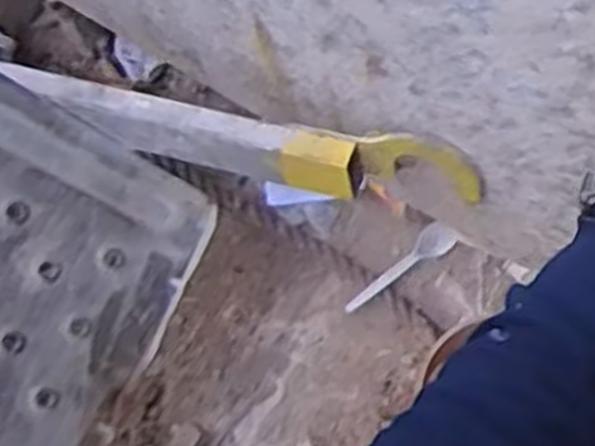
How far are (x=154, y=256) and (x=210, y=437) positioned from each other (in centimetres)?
19.4

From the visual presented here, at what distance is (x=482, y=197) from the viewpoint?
0.741 metres

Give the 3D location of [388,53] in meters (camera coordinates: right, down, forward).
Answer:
(0.063, -0.113, 0.653)

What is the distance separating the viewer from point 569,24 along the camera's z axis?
485 mm

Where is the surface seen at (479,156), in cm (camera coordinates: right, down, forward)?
(13.4, -4.9, 69.4)

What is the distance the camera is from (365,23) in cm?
63.2

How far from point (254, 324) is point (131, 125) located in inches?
10.06

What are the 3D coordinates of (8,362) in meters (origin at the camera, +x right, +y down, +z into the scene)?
(-0.208, 0.105, 0.757)

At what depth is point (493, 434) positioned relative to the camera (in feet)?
1.206

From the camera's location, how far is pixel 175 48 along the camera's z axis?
3.021 ft

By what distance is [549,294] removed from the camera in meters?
0.388

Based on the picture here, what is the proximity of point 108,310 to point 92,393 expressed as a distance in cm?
6.6

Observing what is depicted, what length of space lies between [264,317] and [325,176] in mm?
258

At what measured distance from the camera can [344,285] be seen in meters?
0.948

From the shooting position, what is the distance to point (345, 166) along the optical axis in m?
0.729

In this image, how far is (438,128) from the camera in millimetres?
690

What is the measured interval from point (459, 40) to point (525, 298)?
8.96 inches
